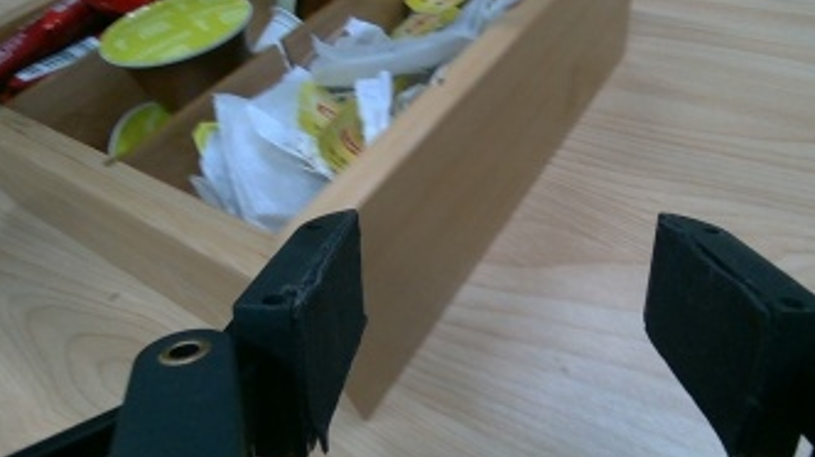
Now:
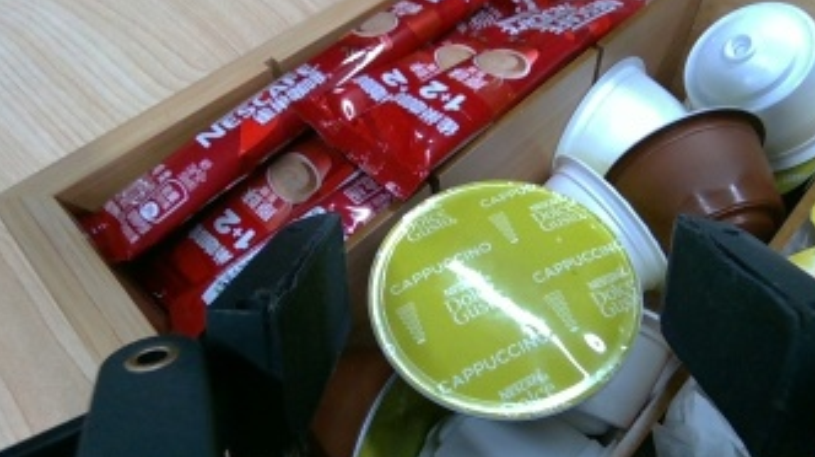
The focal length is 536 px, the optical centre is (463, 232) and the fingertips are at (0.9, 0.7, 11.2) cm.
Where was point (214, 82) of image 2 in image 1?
[30, 1]
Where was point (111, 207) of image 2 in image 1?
out of view
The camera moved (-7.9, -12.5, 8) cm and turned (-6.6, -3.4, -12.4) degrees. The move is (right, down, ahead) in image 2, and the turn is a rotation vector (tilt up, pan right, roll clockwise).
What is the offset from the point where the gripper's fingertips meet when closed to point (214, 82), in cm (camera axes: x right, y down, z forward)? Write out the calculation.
In image 1: (30, 1)
Lens distortion: small
Corrected for the turn = (30, 1) rotated by (6.6, 3.4, 12.4) degrees = (120, -153)
Disparity in y = -153 - 82 = -235 px
Pixels from centre = -153 - 232 = -385 px
Depth = (focal length * move down - pixels from centre * move ahead) / disparity = (536 * (-12.5) - (-385) * 8) / (-235) = (-6700 - (-3080)) / (-235) = -3620 / (-235) = 15.4 cm
Right of the camera = (x - centre x) * depth / focal length = (214 - 463) * 15.4 / 536 = -7.2 cm
Down from the camera = (y - centre y) * depth / focal length = (82 - 232) * 15.4 / 536 = -4.3 cm
From the fingertips = (right, down, depth) - fingertips = (-7.2, -4.3, 15.4) - (0.9, 0.7, 11.2) = (-8.1, -5.0, 4.2) cm
Would closing now pinch that exact spot? no
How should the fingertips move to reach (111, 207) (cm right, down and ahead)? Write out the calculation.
In image 1: out of view, so can't triangulate
Estimated depth ≈ 13.9 cm
Right of the camera = (x - centre x) * depth / focal length = (111 - 463) * 13.9 / 536 = -9.1 cm
Down from the camera = (y - centre y) * depth / focal length = (207 - 232) * 13.9 / 536 = -0.6 cm
From the fingertips = (right, down, depth) - fingertips = (-9.1, -0.6, 13.9) - (0.9, 0.7, 11.2) = (-10.0, -1.3, 2.7) cm
Would closing now pinch that exact spot? no
